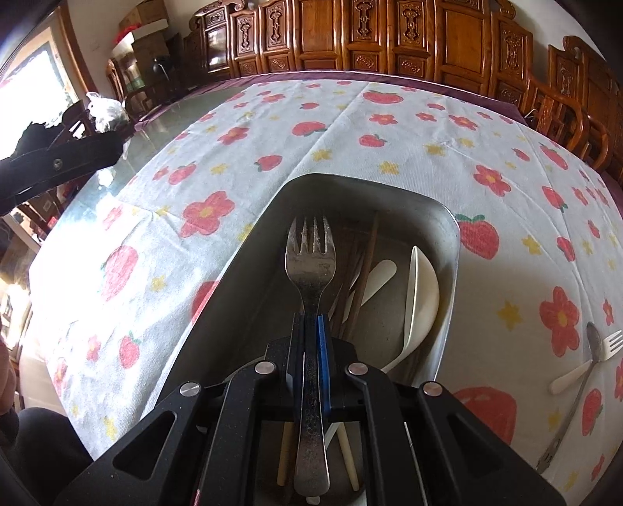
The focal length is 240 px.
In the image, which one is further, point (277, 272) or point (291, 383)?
point (277, 272)

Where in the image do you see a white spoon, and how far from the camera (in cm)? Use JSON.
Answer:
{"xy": [421, 296], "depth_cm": 12.0}

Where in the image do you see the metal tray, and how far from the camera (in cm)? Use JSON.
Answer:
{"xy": [249, 249], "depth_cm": 14.3}

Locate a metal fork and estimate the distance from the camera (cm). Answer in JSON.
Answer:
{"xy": [310, 257], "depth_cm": 14.5}

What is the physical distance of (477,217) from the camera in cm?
19.1

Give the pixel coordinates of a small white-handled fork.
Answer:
(570,378)

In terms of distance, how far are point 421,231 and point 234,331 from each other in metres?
0.146

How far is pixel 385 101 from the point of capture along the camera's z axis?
13.88 inches

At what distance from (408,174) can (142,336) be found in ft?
1.023

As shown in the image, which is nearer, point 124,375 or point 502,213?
point 124,375

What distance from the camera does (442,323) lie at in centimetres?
10.5

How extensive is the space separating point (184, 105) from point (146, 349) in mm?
764

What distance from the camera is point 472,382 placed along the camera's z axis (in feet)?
0.398

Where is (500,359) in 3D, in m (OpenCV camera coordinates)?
(0.139, 0.071, 0.123)

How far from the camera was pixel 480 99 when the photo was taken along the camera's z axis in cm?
61.2

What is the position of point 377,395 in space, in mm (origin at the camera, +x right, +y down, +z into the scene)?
(21, 42, 65)

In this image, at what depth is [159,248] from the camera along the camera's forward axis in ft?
0.741

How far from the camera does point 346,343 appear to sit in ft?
0.326

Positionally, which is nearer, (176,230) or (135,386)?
(135,386)

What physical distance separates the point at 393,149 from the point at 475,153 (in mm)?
126

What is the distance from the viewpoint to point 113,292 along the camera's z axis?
0.672 ft
